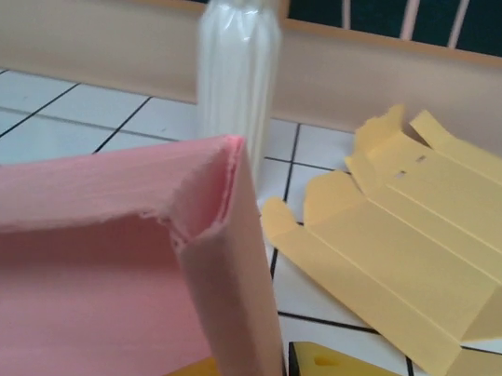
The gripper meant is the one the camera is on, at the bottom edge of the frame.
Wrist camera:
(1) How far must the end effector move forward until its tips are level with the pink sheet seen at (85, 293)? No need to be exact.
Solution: About 3 centimetres, forward only.
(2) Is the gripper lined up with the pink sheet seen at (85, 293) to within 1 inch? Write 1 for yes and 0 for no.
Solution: 0
